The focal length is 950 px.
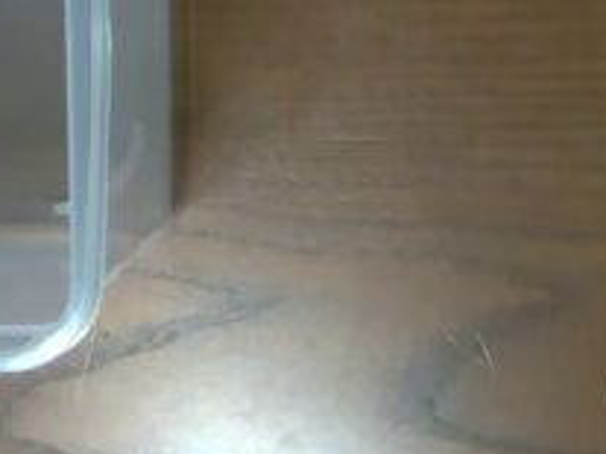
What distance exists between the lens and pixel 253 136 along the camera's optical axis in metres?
0.28

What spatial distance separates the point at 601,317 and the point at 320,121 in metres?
0.10

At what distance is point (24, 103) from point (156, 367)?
9.1 cm

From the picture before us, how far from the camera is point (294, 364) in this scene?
29.5 cm

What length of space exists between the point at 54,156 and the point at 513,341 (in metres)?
0.15

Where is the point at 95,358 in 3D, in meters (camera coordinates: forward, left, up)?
(0.304, 0.065, -0.041)

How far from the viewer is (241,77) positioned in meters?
0.28

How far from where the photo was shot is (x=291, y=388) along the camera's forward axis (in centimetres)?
29.6

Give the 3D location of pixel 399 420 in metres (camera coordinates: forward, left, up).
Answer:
(0.292, -0.030, -0.059)

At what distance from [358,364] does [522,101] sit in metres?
0.09

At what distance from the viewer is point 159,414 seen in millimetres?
304

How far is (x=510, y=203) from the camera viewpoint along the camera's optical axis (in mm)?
277

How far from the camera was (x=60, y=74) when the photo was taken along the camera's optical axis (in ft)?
0.95

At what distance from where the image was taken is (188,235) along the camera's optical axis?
0.961 ft

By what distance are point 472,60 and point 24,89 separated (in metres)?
0.14

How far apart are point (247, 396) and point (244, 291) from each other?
0.03 m

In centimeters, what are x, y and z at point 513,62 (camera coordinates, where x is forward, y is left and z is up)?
(27.1, -6.1, 4.7)

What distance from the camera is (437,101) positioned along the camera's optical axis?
0.28m
